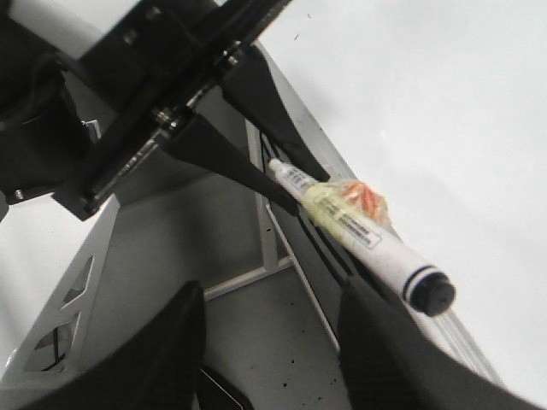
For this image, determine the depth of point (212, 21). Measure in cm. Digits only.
16.9
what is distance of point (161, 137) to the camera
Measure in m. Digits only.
0.178
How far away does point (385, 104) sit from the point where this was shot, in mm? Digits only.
271
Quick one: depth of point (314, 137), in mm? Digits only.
305
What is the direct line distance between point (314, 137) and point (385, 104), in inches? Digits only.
2.3
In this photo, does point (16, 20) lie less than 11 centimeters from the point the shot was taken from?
nope
